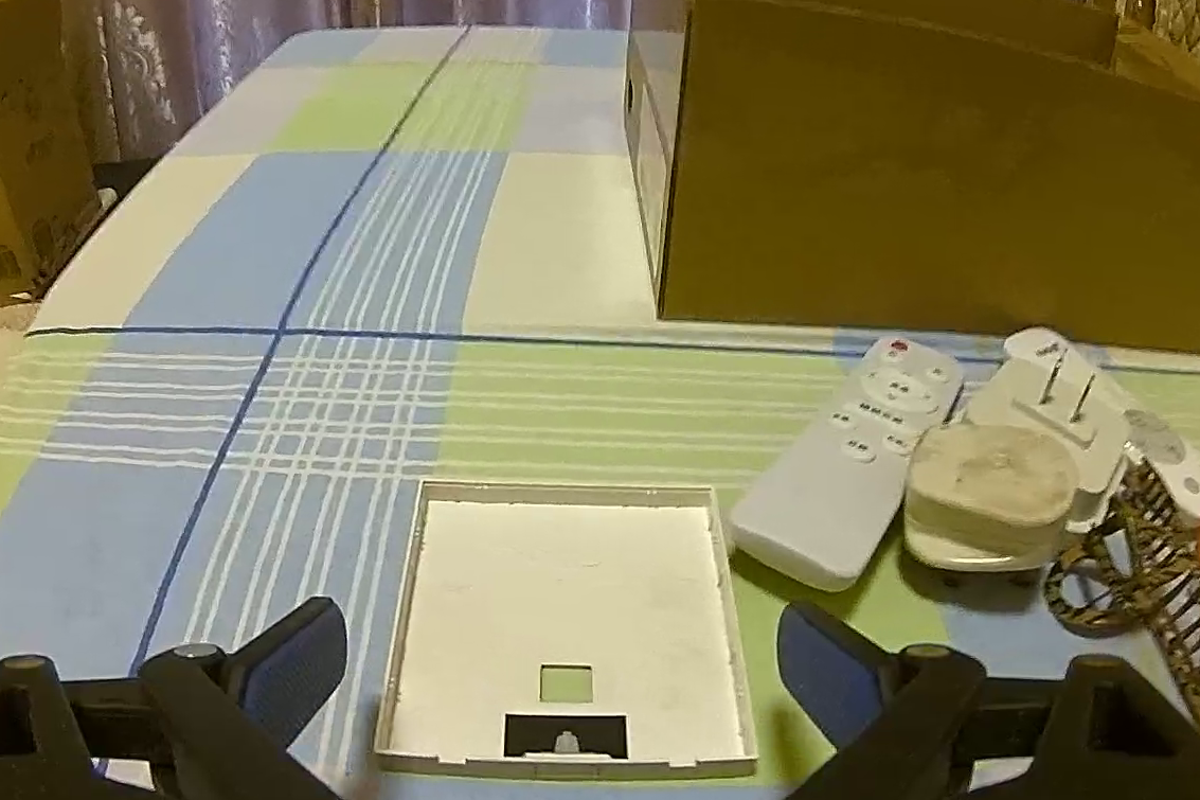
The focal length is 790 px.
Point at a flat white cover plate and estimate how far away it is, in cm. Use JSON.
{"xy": [568, 593], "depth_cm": 20.8}
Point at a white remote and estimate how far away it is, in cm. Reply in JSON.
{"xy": [848, 477], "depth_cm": 22.0}
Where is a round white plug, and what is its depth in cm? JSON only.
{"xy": [991, 487], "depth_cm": 19.2}
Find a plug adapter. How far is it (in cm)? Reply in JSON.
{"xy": [1050, 403], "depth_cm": 23.1}
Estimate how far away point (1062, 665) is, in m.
0.188
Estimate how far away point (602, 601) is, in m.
0.207
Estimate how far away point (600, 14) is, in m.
1.360
